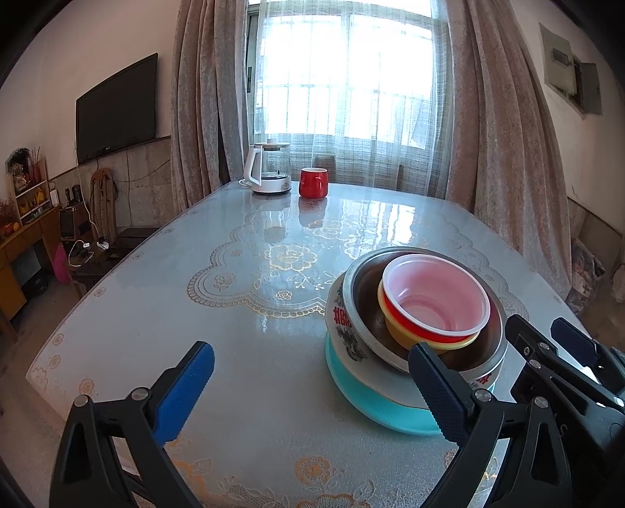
- Find the teal plate. Give the pixel, then the depth in centimetres. Don't guess: give n/a if it isn't shown.
- (375, 402), 17.6 centimetres
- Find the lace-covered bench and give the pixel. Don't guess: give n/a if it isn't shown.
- n/a
- Find a yellow bowl and give the pixel. Don't guess: give n/a if it isn't shown.
- (394, 324)
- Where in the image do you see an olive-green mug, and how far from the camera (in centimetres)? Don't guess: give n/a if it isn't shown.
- n/a
- Find the white patterned plate. Give the pixel, then the depth in centimetres. Don't guess: give n/a if it isn't shown.
- (343, 324), 20.0 centimetres
